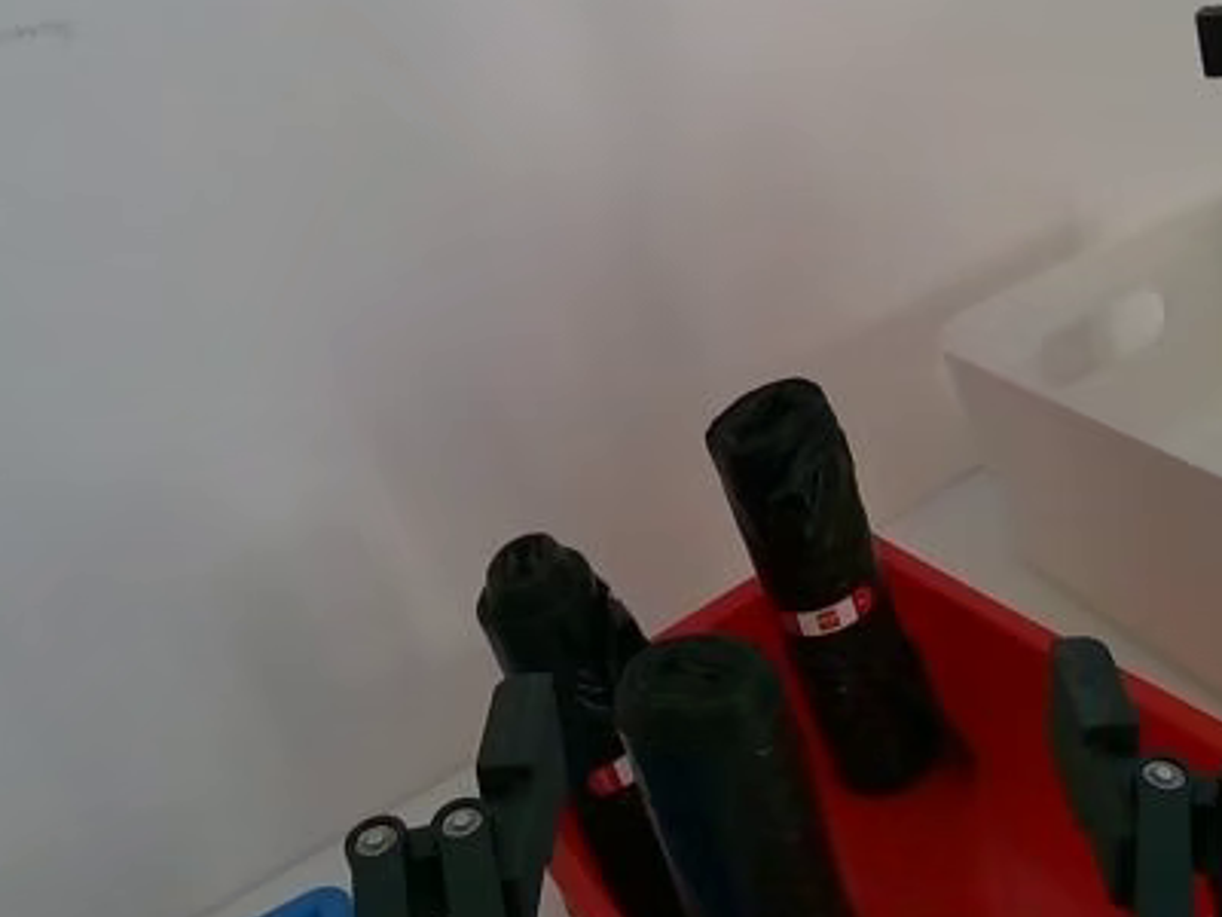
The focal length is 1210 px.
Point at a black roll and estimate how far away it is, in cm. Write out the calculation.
Pixel: (780, 447)
Endpoints: (776, 608), (878, 568)
Apparent size = √((878 − 776)² + (608 − 568)²) = 110 px
True size ≈ 3.9 cm
Distance = focal length × true size / apparent size = 1210 × 3.9 / 110 = 42.9 cm
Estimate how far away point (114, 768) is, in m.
0.477
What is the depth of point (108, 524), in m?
0.460
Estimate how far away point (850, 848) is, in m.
0.440
